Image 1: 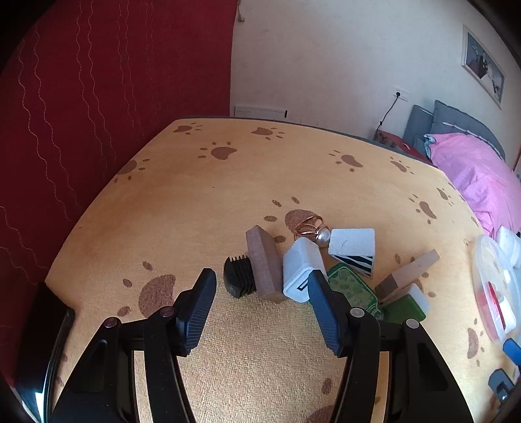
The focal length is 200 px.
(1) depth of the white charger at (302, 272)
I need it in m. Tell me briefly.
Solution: 0.126 meters.
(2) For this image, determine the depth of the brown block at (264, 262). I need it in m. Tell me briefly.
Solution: Maybe 0.143 meters.
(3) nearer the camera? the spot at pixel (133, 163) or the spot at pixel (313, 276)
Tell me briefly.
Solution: The spot at pixel (313, 276) is nearer.
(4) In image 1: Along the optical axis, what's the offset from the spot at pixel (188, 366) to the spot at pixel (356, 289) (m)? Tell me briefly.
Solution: Roughly 0.033 meters.
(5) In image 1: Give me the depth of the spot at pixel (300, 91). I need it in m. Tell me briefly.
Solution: About 1.265 meters from the camera.
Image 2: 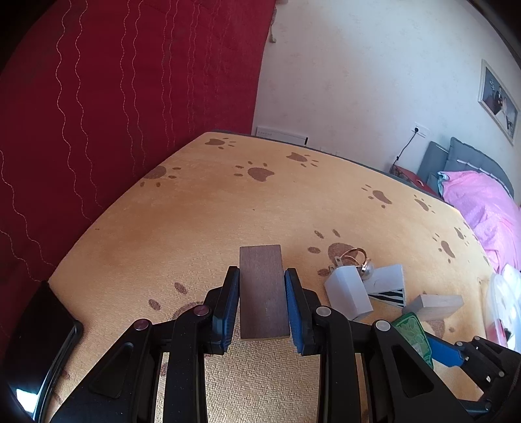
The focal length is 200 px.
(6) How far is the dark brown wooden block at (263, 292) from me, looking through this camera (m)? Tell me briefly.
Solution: Looks like 0.111 meters.
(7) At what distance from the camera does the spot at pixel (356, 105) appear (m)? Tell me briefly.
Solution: 1.221 meters from the camera.
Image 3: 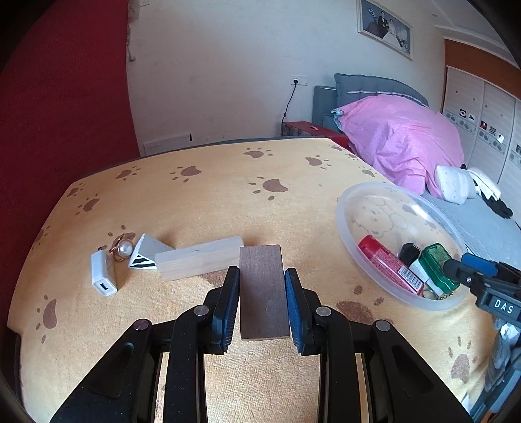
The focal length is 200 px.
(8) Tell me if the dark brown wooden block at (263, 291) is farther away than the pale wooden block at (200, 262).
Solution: no
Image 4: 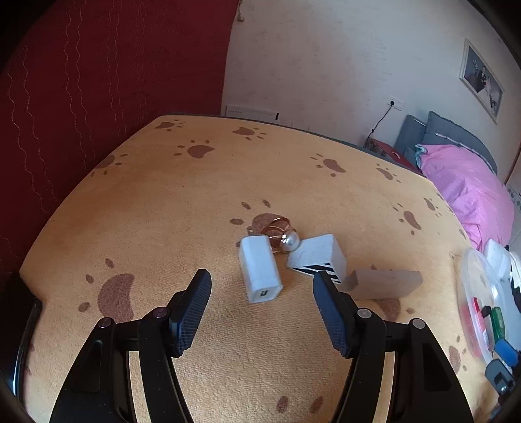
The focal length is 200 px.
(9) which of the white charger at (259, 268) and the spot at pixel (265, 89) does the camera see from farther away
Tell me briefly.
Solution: The spot at pixel (265, 89) is farther.
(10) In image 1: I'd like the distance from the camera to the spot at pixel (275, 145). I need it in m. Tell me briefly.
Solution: Its depth is about 0.324 meters.
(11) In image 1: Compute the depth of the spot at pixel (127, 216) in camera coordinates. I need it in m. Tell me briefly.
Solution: It's roughly 0.192 meters from the lens.
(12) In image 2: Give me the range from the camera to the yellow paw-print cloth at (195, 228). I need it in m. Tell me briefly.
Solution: The camera is 0.194 meters from the yellow paw-print cloth at (195, 228).
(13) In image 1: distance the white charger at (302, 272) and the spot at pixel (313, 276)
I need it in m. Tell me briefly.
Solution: ~0.018 meters
